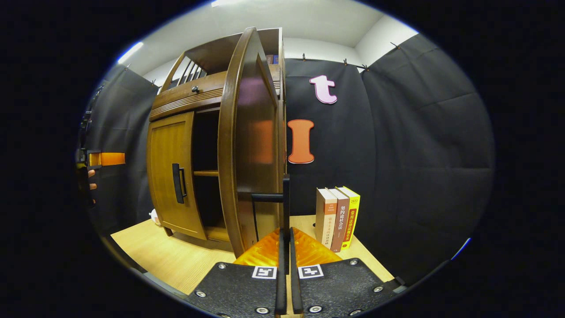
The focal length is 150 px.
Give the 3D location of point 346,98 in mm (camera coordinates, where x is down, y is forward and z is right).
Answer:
(-556, 912, 486)

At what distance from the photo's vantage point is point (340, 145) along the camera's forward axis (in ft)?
2.994

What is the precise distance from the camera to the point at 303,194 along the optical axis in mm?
934

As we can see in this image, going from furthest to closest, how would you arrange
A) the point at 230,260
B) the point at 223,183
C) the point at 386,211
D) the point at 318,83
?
1. the point at 318,83
2. the point at 386,211
3. the point at 230,260
4. the point at 223,183

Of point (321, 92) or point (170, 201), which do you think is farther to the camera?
point (321, 92)

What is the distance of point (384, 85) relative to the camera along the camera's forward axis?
733mm

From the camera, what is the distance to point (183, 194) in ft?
1.344

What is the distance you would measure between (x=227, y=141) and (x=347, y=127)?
0.975 metres

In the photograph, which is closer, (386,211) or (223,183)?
(223,183)

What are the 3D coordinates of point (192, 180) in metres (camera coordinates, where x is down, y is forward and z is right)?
(0.071, 0.414, -0.315)

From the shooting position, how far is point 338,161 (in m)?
0.916

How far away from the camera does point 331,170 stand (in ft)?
3.019

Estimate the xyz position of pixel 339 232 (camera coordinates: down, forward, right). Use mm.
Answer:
(290, 433, 204)

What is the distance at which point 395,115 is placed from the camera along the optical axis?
687mm

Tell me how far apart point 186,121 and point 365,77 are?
4.764ft

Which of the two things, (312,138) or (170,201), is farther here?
(312,138)

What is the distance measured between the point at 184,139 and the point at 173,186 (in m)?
0.214

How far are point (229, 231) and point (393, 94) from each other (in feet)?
3.866

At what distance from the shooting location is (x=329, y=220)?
1.462ft

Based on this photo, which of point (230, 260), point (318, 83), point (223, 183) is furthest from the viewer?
point (318, 83)

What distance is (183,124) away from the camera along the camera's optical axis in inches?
15.66

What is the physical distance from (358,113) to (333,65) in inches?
23.55

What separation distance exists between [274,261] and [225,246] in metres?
0.605
